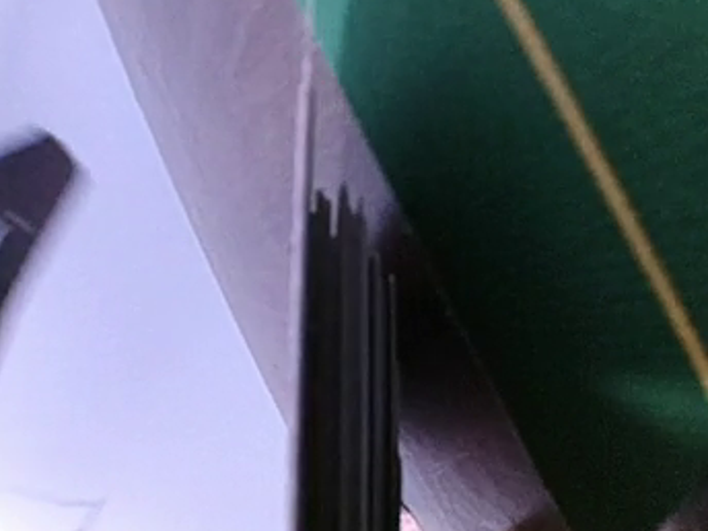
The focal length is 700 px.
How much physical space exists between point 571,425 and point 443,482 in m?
0.06

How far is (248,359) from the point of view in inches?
17.83

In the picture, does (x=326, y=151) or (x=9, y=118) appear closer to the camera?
(x=326, y=151)

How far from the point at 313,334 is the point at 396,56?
1.19 inches

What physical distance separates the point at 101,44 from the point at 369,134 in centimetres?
40.9

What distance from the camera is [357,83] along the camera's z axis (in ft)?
0.25

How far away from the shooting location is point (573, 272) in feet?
0.18

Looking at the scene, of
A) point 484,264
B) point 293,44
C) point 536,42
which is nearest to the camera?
point 536,42

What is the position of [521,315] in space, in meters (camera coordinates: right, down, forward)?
(0.016, 0.005, 0.065)

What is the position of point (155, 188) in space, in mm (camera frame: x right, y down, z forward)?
(-128, -49, 438)

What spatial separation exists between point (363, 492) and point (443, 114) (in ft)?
0.13

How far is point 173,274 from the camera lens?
1.442ft

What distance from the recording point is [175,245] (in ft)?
1.45

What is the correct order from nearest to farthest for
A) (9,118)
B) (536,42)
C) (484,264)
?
(536,42)
(484,264)
(9,118)

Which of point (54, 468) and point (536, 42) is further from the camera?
point (54, 468)

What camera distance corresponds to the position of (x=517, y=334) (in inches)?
2.66

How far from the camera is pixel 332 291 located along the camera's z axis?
0.08 meters

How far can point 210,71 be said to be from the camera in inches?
6.23

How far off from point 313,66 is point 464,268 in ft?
0.11

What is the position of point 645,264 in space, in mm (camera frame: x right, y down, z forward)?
(20, 0, 45)

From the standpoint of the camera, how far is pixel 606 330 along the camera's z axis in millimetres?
53

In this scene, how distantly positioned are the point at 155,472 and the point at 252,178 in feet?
1.11

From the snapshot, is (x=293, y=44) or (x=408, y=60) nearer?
(x=408, y=60)
